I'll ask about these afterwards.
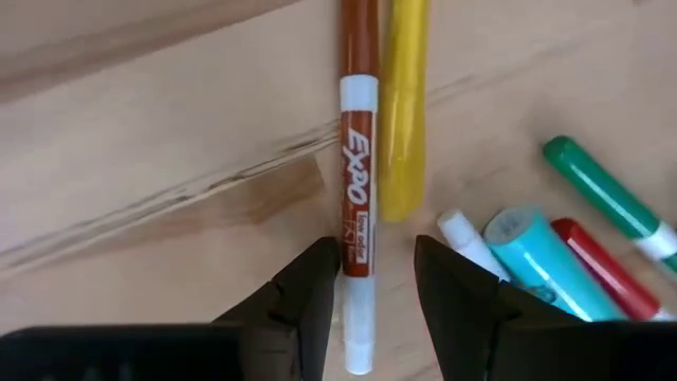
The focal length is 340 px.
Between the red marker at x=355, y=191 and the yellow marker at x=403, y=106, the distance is 2.8 cm.
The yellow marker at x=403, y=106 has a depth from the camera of 9.8 cm.
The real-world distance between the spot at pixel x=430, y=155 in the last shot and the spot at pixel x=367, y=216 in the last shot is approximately 2.7 cm.
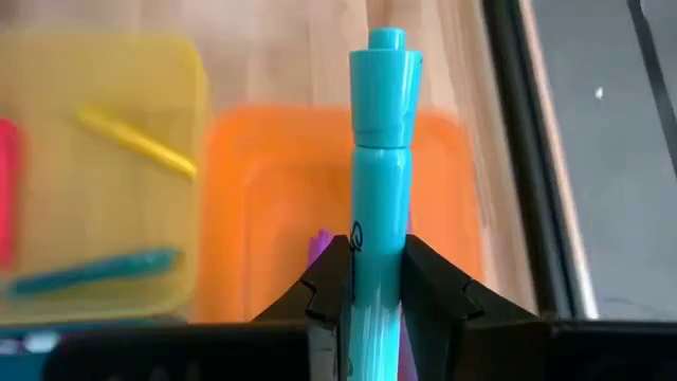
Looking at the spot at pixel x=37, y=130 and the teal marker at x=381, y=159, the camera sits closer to the teal marker at x=381, y=159.
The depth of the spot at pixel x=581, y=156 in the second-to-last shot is 10.6 cm.
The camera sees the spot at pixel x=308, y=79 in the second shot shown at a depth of 24.1 cm.
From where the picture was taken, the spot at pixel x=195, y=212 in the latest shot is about 21.0 cm away.
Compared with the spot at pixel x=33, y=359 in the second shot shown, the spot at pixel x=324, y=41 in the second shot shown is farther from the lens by 6.8 cm.
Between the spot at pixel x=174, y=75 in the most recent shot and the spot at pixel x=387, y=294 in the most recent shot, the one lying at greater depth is the spot at pixel x=174, y=75 in the most recent shot.
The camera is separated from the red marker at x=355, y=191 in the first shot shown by 9.6 cm.
